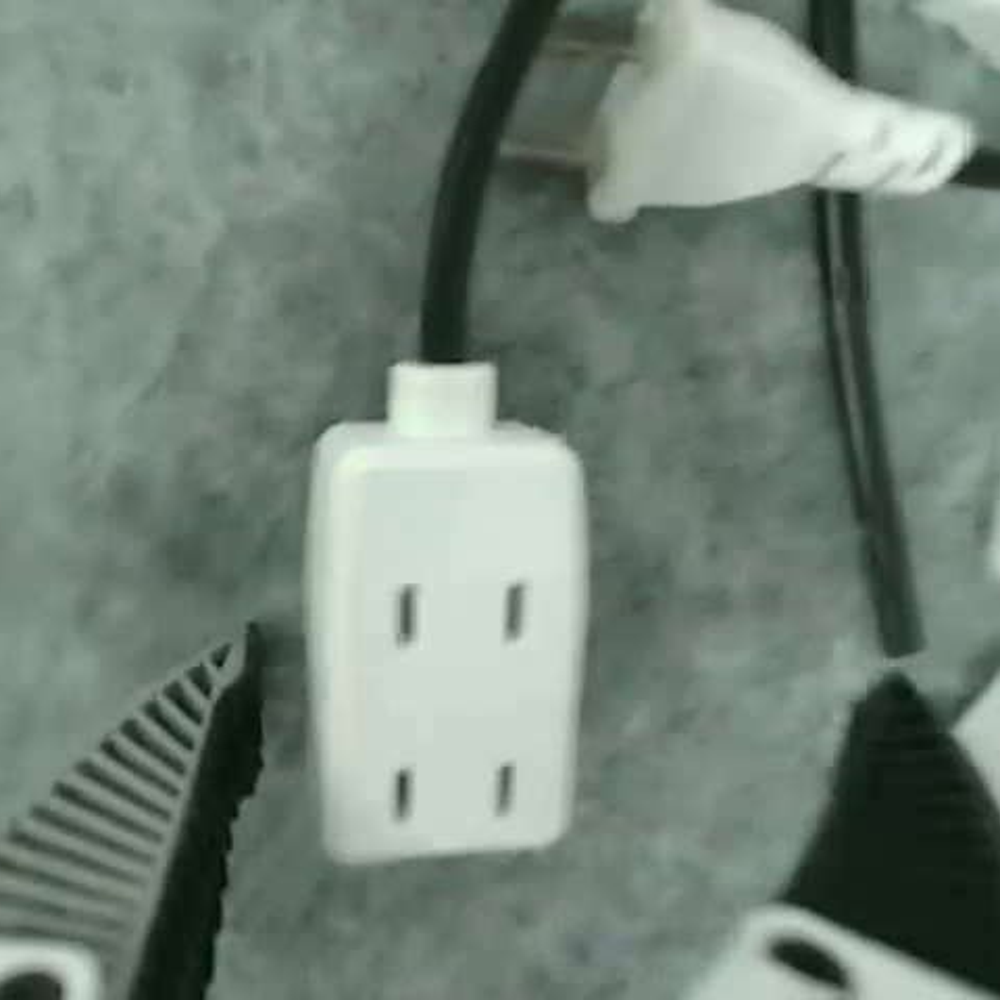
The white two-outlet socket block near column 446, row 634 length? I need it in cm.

Somewhere around 5.6 centimeters.

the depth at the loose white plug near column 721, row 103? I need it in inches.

About 4.2 inches from the camera.

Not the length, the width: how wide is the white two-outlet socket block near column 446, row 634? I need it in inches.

1.2 inches or so.

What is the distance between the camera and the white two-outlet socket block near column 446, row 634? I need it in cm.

10.3 centimeters or so.

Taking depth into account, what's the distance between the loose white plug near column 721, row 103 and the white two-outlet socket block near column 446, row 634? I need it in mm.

Around 67 millimeters.

